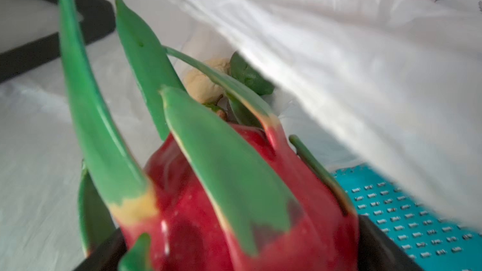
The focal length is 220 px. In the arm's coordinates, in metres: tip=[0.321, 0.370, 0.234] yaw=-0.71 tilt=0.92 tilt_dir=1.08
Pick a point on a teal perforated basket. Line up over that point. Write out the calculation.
Teal perforated basket: pixel (470, 261)
Spot straight below the gripper: (250, 230)
Gap right in the image ≈ 0.175 m
Gap up in the image ≈ -0.035 m
Image right, in the arm's axes = (cos(yaw), sin(yaw)) = (cos(-0.71), sin(-0.71)) = (0.758, -0.652)
Image up, in the arm's axes = (-sin(yaw), cos(yaw)) = (0.652, 0.758)
Move = gap right × image right + gap up × image up = 0.175 × (0.758, -0.652) + (-0.035) × (0.652, 0.758) = (0.110, -0.141) m
Goal = tip + move = (0.321, 0.370) + (0.110, -0.141) = (0.431, 0.229) m
Length of the move = √(0.110² + (-0.141)²) = 0.179 m
Lined up to begin with (within 0.02 m)? 0.179 ≥ 0.02, so no
